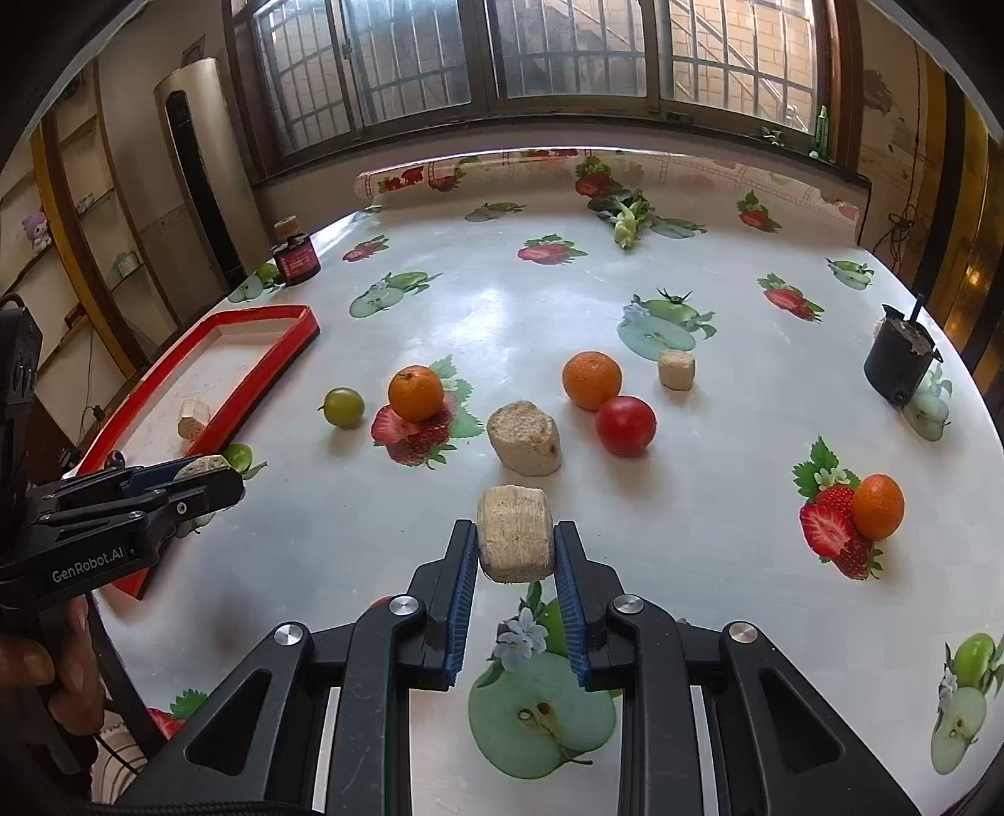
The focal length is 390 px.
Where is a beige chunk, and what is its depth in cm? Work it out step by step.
Pixel: (514, 516)
Edges: (513, 485), (516, 583)
Size in pixels = √((516 − 513)² + (583 − 485)²) = 98 px
Real size ≈ 3.1 cm
Depth = focal length × real size ÷ size in pixels = 390 × 3.1 ÷ 98 = 12.3 cm
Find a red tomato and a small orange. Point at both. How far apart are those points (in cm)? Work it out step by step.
Red tomato: pixel (625, 423), depth ≈ 19.4 cm
Small orange: pixel (590, 378), depth ≈ 21.6 cm
Offset across the image ≈ 3.0 cm
Depth offset = 21.6 − 19.4 = 2.2 cm
Total distance = √(offset across the image² + depth offset²) = √(3.0² + 2.2²) = 3.7 cm
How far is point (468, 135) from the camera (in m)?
1.126
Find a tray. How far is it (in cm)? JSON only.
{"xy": [235, 352], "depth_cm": 33.8}
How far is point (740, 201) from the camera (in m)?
0.457
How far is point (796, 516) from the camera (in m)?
0.166
